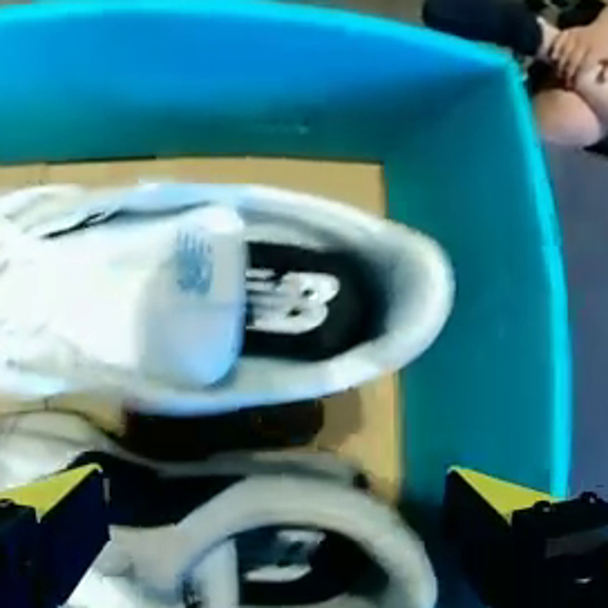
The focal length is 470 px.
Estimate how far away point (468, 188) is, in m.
0.206
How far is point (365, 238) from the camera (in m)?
0.189
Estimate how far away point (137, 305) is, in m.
0.160
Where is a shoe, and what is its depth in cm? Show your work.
Pixel: (159, 296)
Edges: (152, 184), (152, 410)
Apparent size = 410 - 184 = 226 px
Physical size ≈ 7.8 cm
Distance from the camera = focal length × physical size / apparent size = 470 × 7.8 / 226 = 16.2 cm
